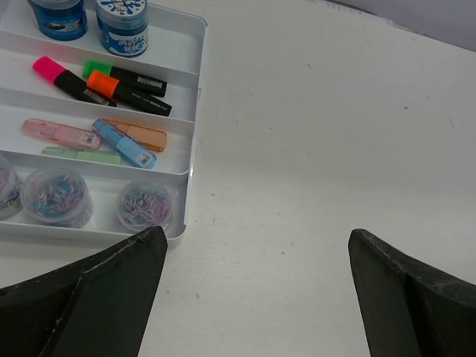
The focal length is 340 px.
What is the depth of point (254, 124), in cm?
51.3
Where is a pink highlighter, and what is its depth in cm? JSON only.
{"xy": [71, 137], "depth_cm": 40.5}
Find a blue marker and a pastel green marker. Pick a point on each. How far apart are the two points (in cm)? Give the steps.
Blue marker: pixel (138, 155), depth ≈ 41.4 cm
Pastel green marker: pixel (104, 157), depth ≈ 40.7 cm
Gap in the image plane ≈ 4.0 cm
Depth gap = 41.4 − 40.7 = 0.7 cm
Total distance = √(gap in the image plane² + depth gap²) = √(4.0² + 0.7²) = 4.1 cm
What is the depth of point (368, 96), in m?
0.618
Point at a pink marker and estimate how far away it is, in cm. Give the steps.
Position in the image: (56, 74)
Edges: (36, 61), (100, 104)
Apparent size = √((100 − 36)² + (104 − 61)²) = 77 px
Actual size ≈ 9.1 cm
Depth = focal length × actual size ÷ apparent size = 340 × 9.1 ÷ 77 = 40.2 cm
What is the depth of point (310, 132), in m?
0.543
